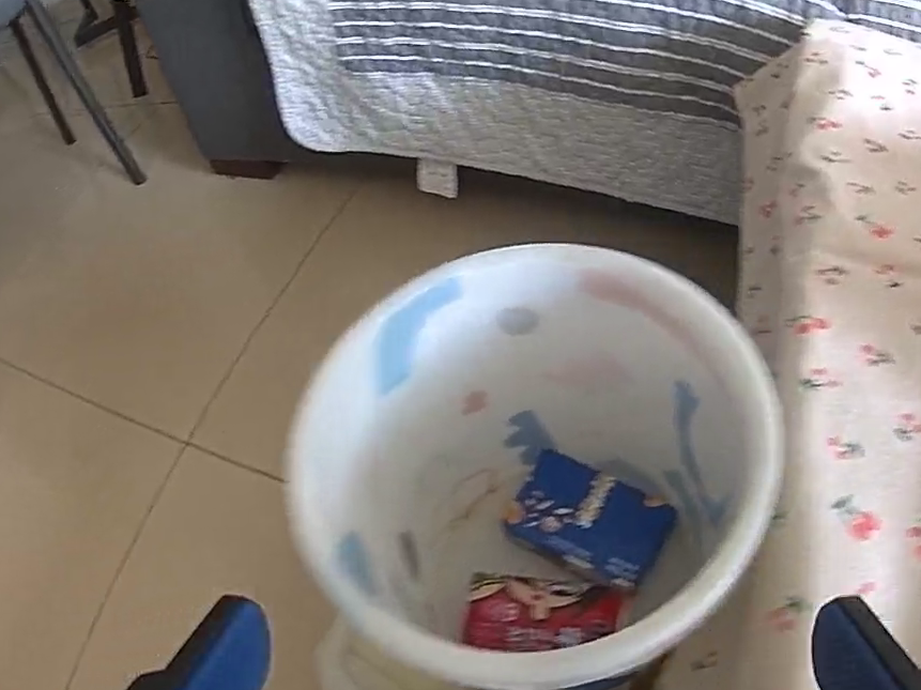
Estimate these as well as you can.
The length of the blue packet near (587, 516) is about four inches.
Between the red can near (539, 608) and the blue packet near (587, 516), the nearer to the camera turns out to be the red can.
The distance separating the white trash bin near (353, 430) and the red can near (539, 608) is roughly five inches.
